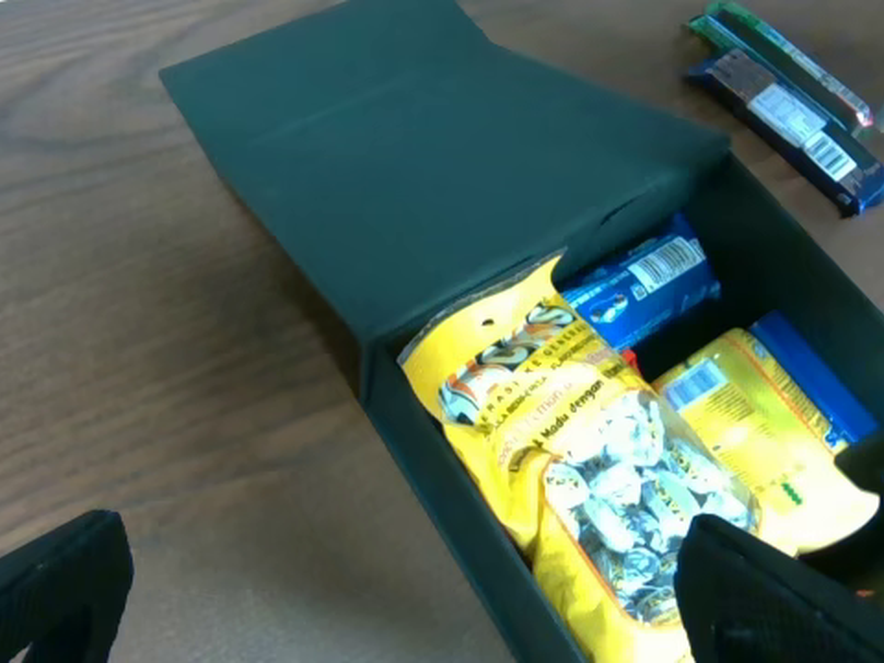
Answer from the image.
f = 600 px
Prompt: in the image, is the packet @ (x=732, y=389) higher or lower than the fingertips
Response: Higher.

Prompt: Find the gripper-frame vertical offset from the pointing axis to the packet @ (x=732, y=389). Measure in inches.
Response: Down: 2.6 inches.

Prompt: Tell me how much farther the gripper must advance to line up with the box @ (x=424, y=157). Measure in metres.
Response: 0.239 metres.

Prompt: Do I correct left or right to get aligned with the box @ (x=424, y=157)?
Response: Right.

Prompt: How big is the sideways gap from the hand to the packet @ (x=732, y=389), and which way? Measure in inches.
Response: Right: 5.8 inches.

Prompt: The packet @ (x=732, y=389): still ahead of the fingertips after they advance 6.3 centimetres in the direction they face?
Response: Yes.

